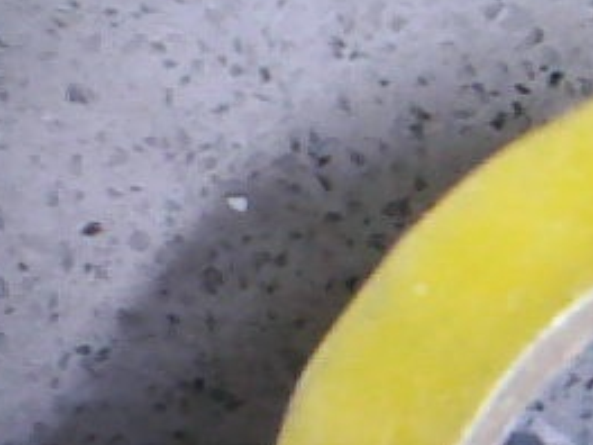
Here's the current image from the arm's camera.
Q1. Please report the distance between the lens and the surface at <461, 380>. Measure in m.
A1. 0.089 meters

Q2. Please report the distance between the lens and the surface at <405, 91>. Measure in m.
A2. 0.154 meters

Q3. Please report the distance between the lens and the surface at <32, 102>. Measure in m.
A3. 0.162 meters

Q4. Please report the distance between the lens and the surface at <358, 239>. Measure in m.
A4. 0.152 meters

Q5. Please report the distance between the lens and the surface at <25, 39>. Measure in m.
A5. 0.163 meters

